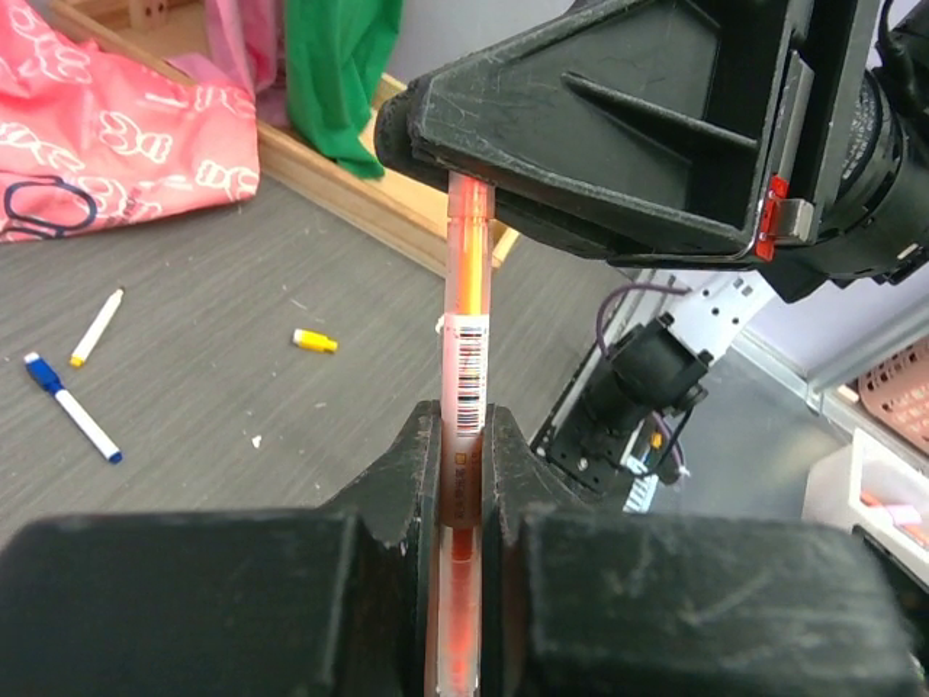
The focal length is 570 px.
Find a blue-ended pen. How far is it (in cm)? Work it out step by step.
Pixel: (44, 373)
Endpoints: (27, 356), (121, 459)
Apparent span = √((121 - 27)² + (459 - 356)²) = 139 px
Actual span ≈ 10.9 cm
Distance = focal length × actual span / apparent span = 570 × 10.9 / 139 = 44.7 cm
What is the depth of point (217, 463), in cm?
44.7
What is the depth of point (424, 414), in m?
0.132
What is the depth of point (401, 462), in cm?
10.1
